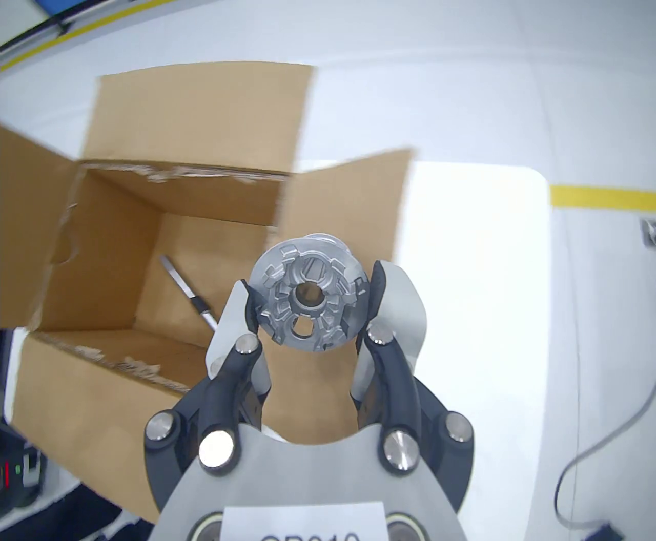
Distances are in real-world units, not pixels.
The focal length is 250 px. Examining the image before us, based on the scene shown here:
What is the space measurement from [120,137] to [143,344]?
28.5cm

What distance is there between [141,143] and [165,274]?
0.222 m

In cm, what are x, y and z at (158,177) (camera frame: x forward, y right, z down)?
(30.8, -19.8, -12.6)

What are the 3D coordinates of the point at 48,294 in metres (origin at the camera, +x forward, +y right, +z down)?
(0.308, -0.342, 0.020)

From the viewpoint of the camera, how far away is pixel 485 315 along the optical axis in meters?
0.345

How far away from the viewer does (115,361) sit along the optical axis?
0.288 meters

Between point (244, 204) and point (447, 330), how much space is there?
337mm

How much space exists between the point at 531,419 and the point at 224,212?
1.717 ft

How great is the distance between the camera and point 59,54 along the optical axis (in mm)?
1591

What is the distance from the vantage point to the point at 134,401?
247mm

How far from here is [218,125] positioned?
273mm

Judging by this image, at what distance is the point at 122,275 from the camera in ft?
1.316

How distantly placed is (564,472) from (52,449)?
1200mm

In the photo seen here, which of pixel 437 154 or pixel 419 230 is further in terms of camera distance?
pixel 437 154

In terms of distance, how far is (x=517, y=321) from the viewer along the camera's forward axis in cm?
33.6

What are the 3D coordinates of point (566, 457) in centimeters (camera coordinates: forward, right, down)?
(68.5, 76.8, 54.1)

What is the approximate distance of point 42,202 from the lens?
290mm

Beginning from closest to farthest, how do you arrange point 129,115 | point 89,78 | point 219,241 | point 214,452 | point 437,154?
1. point 214,452
2. point 129,115
3. point 219,241
4. point 437,154
5. point 89,78

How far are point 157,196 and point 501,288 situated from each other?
530mm

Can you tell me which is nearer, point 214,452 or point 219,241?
point 214,452

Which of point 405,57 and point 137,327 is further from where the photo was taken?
point 405,57

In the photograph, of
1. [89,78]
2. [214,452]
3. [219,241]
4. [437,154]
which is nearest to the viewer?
[214,452]

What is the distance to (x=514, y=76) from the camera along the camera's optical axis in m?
1.002
